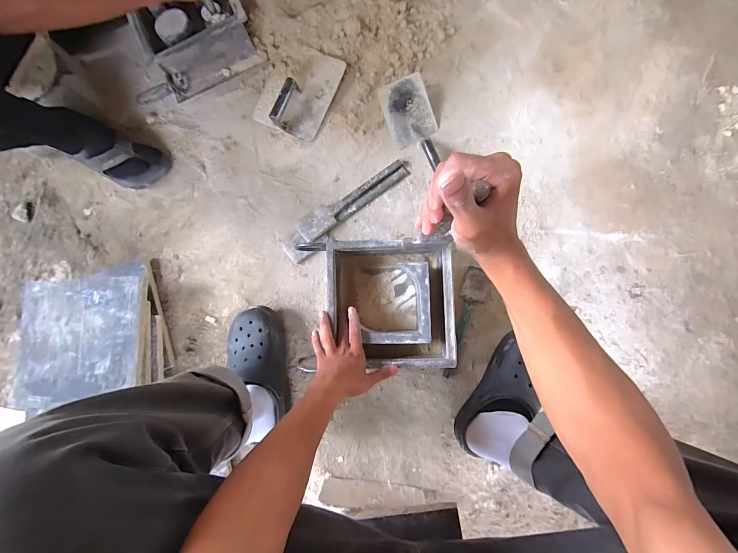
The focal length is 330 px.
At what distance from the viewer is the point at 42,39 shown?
0.720m

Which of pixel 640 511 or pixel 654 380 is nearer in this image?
pixel 640 511

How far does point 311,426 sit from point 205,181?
0.662 meters

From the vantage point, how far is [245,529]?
26.4 centimetres

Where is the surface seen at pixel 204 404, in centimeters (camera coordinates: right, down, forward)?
(-22.0, 17.2, 44.3)

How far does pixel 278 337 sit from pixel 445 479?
44.2cm

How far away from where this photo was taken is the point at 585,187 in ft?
2.356

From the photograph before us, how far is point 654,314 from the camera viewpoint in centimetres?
68.0

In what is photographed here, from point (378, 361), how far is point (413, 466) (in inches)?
10.25

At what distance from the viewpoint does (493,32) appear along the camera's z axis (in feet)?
2.597

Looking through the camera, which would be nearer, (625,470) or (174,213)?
(625,470)

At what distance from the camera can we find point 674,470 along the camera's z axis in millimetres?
257

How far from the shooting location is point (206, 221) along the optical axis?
78.1 cm

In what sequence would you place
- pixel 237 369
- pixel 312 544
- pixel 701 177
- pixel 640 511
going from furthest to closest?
pixel 701 177 → pixel 237 369 → pixel 312 544 → pixel 640 511

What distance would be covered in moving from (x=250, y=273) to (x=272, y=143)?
0.322 meters

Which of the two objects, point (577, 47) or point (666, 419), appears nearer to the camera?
point (666, 419)

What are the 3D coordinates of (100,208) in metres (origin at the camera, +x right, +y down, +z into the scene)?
(-0.666, -0.168, 0.818)

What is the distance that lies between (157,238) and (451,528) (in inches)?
32.18

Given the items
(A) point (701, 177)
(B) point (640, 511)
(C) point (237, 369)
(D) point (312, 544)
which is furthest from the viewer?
(A) point (701, 177)

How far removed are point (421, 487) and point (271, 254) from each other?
58.1 cm

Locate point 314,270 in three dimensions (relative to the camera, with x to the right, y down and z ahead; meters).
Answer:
(-0.122, -0.014, 0.739)

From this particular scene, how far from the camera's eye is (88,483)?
0.226 meters

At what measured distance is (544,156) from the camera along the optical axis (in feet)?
2.431
